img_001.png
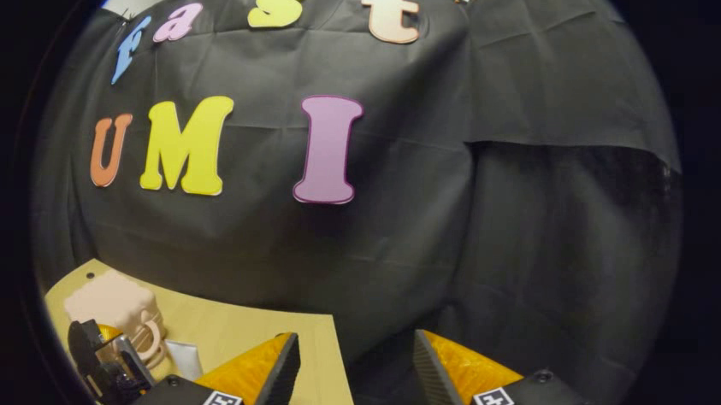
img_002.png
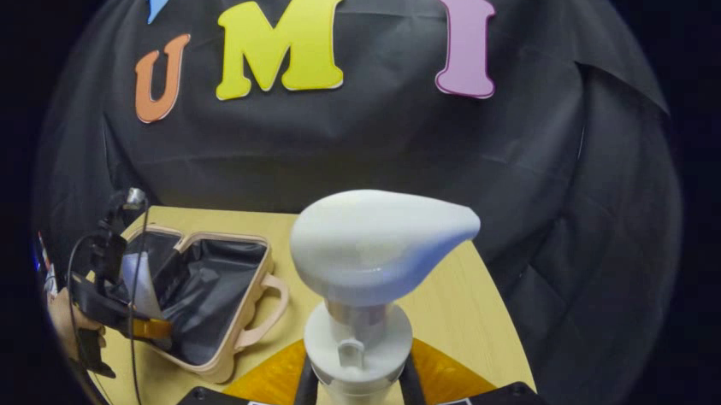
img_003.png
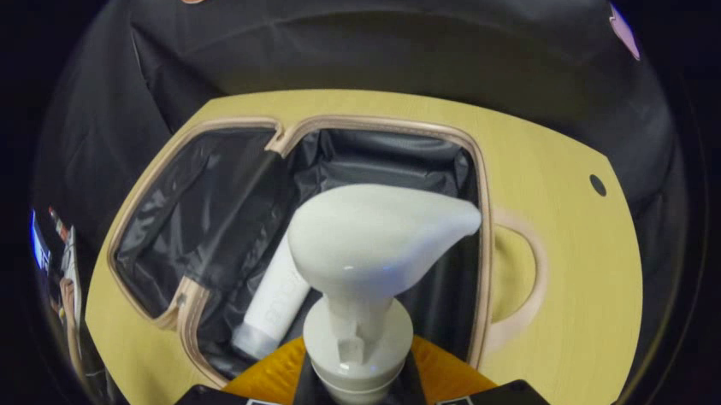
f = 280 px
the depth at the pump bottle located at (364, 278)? 0.063 meters.
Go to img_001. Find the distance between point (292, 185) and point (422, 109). 0.496 meters.
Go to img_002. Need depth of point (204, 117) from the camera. 0.710 meters.
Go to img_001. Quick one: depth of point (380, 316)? 0.878 meters.
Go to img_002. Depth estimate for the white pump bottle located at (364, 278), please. 0.065 meters.
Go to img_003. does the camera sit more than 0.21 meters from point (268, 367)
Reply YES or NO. NO.
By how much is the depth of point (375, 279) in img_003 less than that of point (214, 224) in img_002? 0.683 meters.
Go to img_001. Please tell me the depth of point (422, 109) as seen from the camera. 0.861 meters.
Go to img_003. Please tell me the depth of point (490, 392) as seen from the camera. 0.061 meters.
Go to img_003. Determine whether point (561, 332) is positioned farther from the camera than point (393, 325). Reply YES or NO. YES.
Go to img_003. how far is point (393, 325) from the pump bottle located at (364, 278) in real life 0.046 meters.
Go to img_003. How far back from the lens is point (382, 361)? 0.084 meters.
